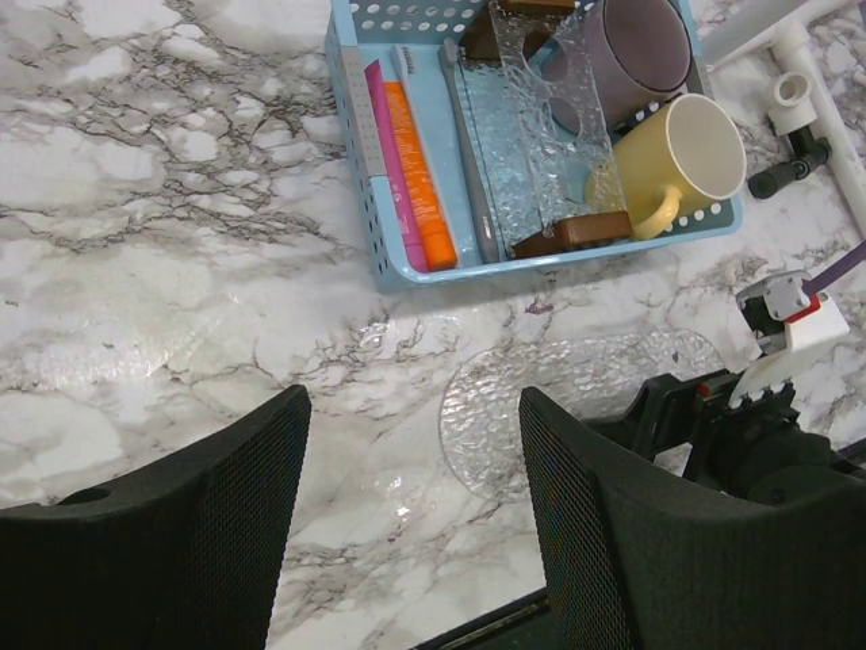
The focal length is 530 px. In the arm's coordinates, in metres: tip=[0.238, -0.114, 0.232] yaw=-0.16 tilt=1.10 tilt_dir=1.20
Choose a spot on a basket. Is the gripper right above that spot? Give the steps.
Basket: at (366, 27)
Where the gripper would land: (300, 417)
Error right in the picture: about 0.029 m
Error up in the picture: about 0.279 m
Picture right, in the arm's axes = (cos(yaw), sin(yaw)) = (cos(-0.16), sin(-0.16)) = (0.987, -0.159)
Picture up, in the arm's axes = (-sin(yaw), cos(yaw)) = (0.159, 0.987)
Move = error right * picture right + error up * picture up = 0.029 * (0.987, -0.159) + 0.279 * (0.159, 0.987) = (0.073, 0.271) m
Target = tip + move = (0.238, -0.114) + (0.073, 0.271) = (0.311, 0.157) m
Length of the move = sqrt(0.073^2 + 0.271^2) = 0.281 m
Lined up (within 0.02 m)? 0.281 >= 0.02, so no
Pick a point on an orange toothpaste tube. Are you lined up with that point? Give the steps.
Orange toothpaste tube: at (437, 244)
Where the gripper would land: (300, 417)
Error right in the picture: about 0.082 m
Error up in the picture: about 0.119 m
Picture right, in the arm's axes = (cos(yaw), sin(yaw)) = (cos(-0.16), sin(-0.16)) = (0.987, -0.159)
Picture up, in the arm's axes = (-sin(yaw), cos(yaw)) = (0.159, 0.987)
Move = error right * picture right + error up * picture up = 0.082 * (0.987, -0.159) + 0.119 * (0.159, 0.987) = (0.100, 0.104) m
Target = tip + move = (0.238, -0.114) + (0.100, 0.104) = (0.338, -0.010) m
Length of the move = sqrt(0.100^2 + 0.104^2) = 0.144 m
Lined up (within 0.02 m)? 0.144 >= 0.02, so no
